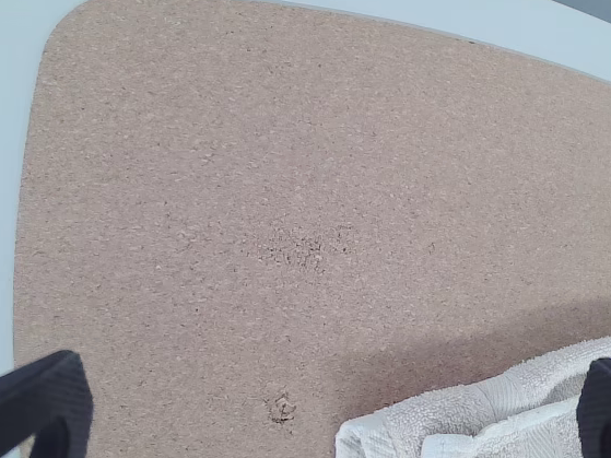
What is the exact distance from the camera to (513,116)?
30.5 centimetres

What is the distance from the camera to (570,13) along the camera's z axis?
33.4 centimetres

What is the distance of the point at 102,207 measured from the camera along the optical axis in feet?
0.789

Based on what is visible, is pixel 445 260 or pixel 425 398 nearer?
pixel 425 398

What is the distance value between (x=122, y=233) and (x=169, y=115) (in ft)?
0.180

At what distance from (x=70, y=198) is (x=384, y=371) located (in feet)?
0.524

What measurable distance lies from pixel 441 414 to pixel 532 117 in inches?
6.79

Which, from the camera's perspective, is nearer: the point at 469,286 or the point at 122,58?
the point at 122,58

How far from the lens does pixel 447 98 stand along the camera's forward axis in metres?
0.294

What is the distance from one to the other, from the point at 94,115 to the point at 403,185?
14.7 cm

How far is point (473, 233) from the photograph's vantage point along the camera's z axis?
0.290m

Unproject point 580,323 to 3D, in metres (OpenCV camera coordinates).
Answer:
(0.154, 0.052, 0.305)

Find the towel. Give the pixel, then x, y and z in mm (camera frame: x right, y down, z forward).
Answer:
(486, 413), at (77, 79, 238)

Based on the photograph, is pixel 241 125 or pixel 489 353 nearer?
pixel 241 125

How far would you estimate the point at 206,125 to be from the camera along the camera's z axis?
257 millimetres

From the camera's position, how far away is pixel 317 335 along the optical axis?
0.857 feet

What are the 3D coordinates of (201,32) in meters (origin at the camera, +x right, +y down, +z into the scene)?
(-0.049, -0.091, 0.261)

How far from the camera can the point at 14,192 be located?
0.754 feet
